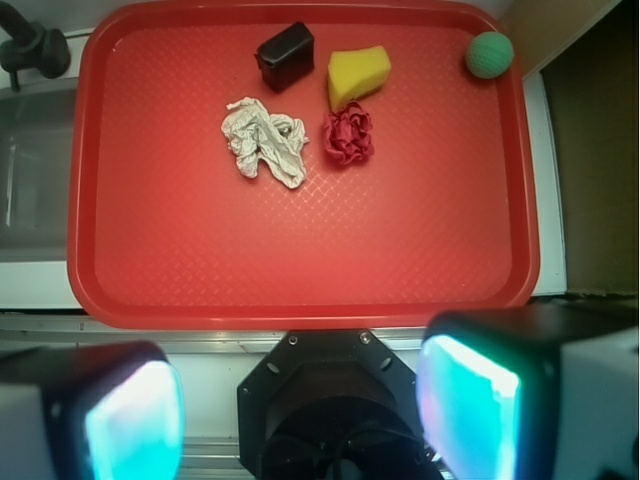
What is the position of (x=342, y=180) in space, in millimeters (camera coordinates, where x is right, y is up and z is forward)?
(35, 58, 298)

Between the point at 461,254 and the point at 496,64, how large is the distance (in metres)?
0.173

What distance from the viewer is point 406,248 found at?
295mm

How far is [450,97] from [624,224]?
0.184 m

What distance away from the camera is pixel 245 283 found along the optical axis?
0.290 m

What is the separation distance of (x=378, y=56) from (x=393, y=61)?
0.045 metres

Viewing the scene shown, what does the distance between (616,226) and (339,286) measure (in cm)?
23.8

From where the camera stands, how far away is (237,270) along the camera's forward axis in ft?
0.953

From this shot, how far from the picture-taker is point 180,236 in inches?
11.48

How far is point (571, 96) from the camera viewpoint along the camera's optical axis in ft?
0.942

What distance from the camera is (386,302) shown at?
0.957 ft

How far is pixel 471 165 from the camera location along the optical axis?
0.302m

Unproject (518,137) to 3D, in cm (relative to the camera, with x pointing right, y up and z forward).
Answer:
(19.9, 9.9, 29.3)

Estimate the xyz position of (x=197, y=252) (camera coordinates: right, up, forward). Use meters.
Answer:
(-0.094, -0.007, 0.291)

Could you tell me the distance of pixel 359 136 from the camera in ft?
0.881

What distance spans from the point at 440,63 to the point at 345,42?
94mm

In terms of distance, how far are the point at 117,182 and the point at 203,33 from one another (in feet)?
0.542

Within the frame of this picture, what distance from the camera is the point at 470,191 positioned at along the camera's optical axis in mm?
300
